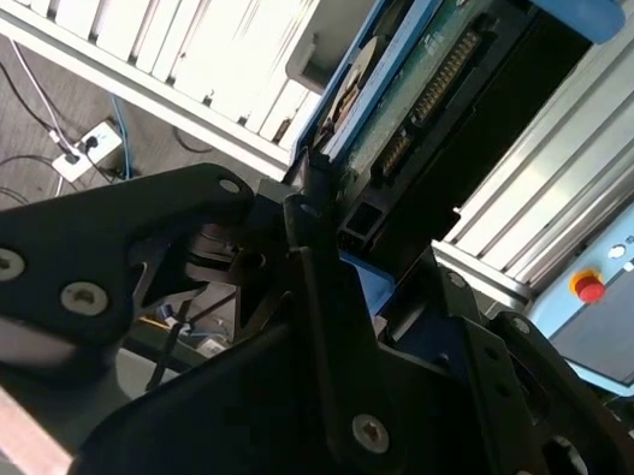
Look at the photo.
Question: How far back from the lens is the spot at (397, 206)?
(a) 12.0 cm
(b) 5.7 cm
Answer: (a)

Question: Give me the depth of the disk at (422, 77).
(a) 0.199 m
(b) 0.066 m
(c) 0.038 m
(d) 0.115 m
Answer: (d)

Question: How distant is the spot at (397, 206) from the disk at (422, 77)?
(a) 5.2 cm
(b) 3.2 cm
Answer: (b)

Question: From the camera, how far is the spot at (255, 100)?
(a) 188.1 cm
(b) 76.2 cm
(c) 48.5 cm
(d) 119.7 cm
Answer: (c)

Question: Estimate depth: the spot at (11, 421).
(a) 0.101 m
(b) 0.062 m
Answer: (b)

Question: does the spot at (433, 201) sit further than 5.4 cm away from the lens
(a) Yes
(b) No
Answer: (a)

